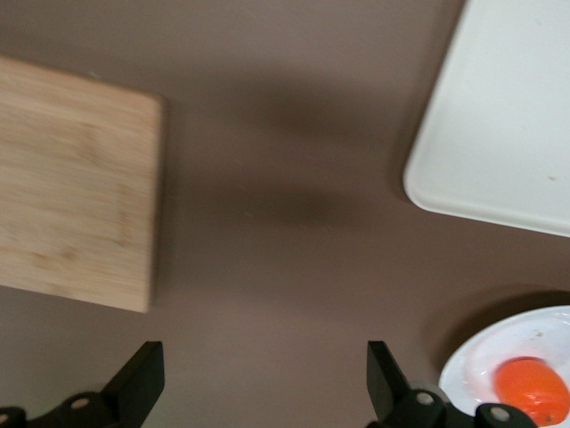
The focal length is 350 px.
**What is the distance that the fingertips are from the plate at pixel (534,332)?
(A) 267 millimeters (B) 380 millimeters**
B

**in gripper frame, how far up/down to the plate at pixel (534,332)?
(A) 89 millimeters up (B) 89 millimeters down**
B

